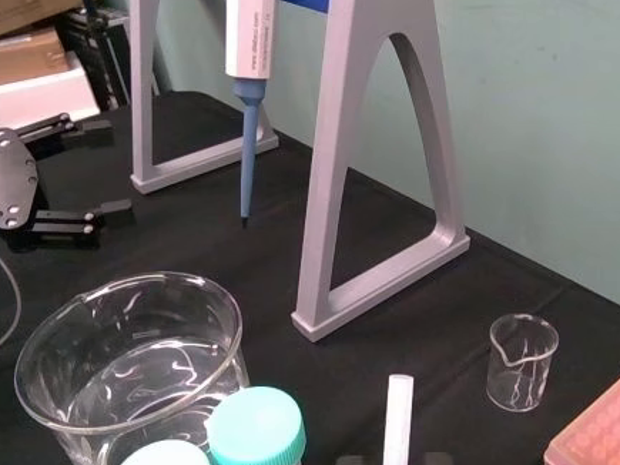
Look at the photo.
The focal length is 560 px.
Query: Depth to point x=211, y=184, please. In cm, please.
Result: 59.4 centimeters
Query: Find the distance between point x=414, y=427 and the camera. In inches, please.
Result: 12.9 inches
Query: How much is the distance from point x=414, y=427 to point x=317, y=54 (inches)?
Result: 31.3 inches
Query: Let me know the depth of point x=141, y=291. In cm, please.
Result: 28.5 centimeters
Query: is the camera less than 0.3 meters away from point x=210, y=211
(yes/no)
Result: No
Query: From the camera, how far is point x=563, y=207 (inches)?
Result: 28.0 inches
